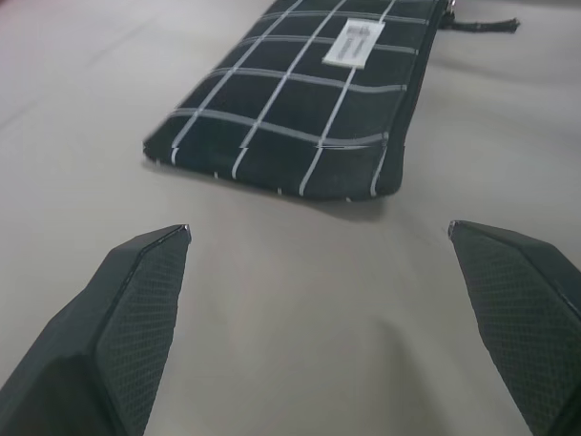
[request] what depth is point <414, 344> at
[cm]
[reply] 12.9
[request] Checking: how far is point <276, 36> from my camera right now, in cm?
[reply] 23.7
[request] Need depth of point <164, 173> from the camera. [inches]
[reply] 8.2
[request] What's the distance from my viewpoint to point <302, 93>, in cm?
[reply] 19.7
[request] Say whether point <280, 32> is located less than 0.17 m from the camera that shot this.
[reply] Nope.
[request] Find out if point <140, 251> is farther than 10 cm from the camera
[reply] Nope.
